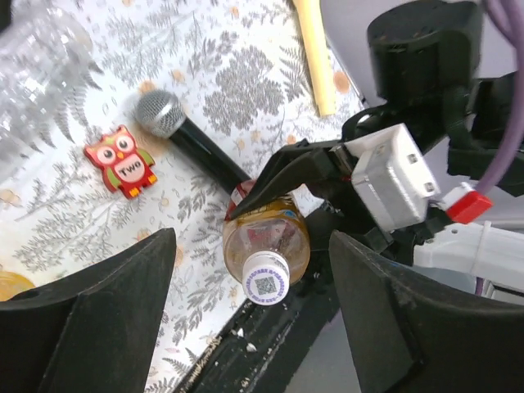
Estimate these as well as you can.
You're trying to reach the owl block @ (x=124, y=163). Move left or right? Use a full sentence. For alignment with the owl block @ (x=124, y=163), the direction of travel is left.
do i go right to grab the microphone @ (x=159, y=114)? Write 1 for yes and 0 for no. 0
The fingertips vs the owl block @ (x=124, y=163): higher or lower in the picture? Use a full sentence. The fingertips are lower in the picture.
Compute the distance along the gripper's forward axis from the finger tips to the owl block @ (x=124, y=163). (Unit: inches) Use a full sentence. In the gripper's forward direction, the gap from the tips to the owl block @ (x=124, y=163) measures 6.4in.
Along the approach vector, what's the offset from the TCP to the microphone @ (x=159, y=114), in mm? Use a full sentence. The approach depth from the fingertips to the microphone @ (x=159, y=114) is about 199mm.
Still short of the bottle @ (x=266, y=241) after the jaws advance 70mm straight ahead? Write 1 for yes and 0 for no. 0
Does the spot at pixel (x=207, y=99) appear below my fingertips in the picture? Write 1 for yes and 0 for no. 0.
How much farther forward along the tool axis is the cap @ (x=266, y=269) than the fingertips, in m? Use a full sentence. Counting only the direction the gripper points, the cap @ (x=266, y=269) is ahead of the jaw tips by 0.011m.
